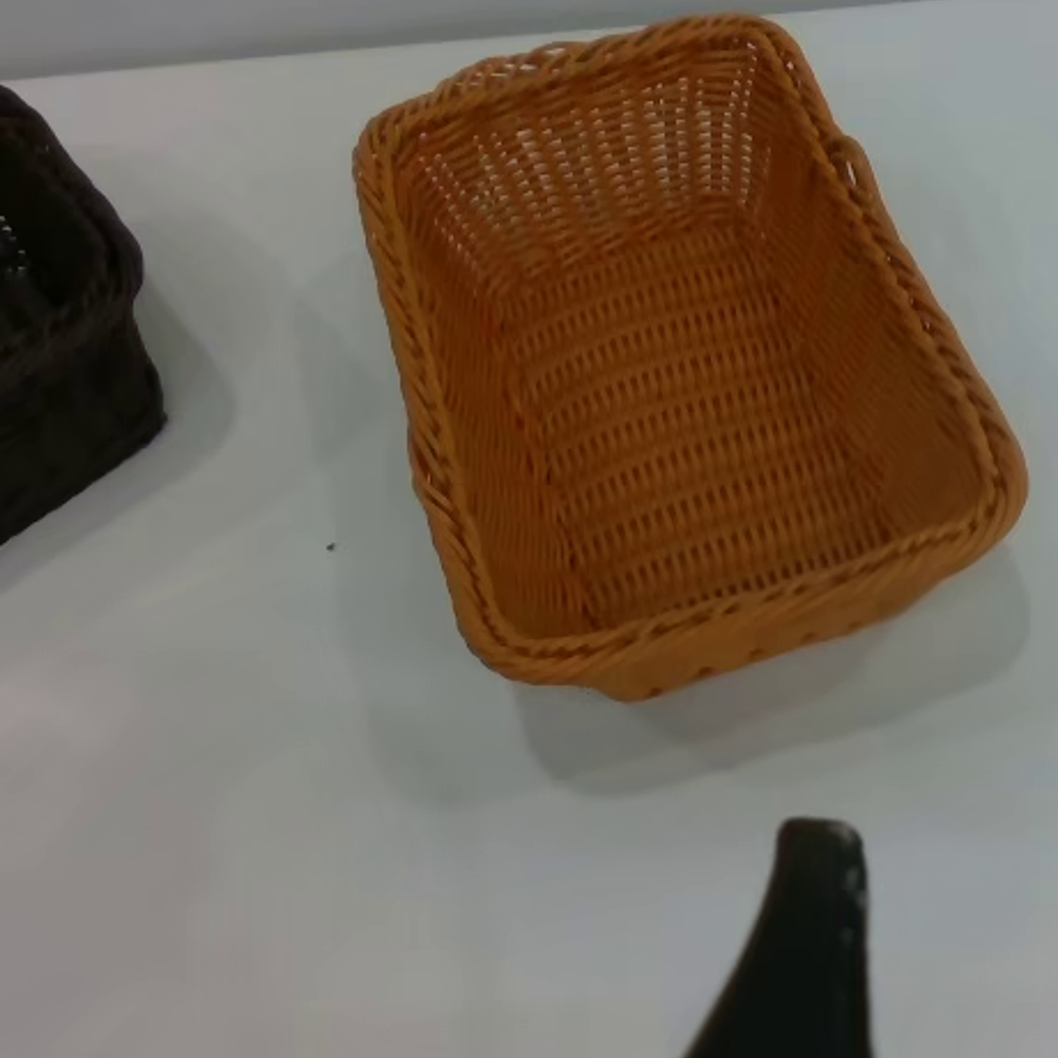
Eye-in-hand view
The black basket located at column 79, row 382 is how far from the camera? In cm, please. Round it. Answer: 55 cm
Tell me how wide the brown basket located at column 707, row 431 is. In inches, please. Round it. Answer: 8 in
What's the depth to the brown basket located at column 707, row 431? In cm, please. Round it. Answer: 58 cm
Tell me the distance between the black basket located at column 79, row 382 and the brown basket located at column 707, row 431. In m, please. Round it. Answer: 0.25 m
